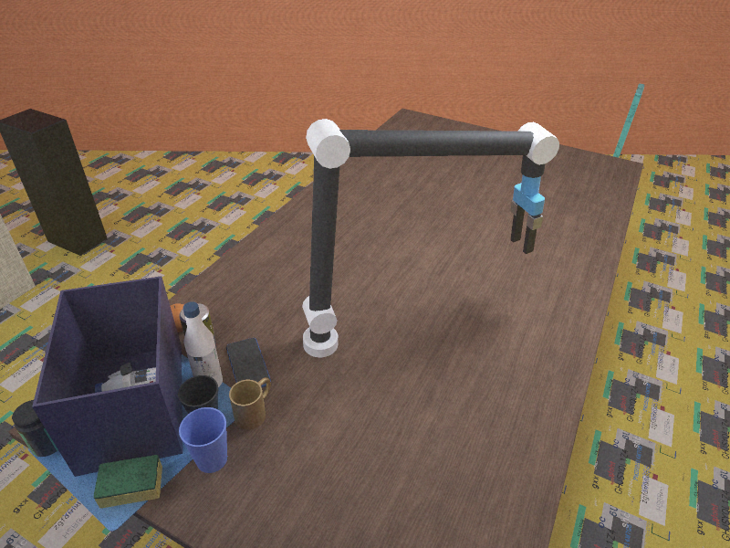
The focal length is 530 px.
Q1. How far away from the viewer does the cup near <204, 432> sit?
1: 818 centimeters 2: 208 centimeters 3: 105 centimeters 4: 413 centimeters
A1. 3

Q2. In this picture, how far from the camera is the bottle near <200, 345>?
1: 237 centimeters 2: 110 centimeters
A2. 2

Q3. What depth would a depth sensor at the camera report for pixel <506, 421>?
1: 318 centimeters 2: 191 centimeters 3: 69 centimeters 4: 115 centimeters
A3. 4

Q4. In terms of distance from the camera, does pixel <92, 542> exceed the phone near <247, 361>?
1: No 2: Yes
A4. 2

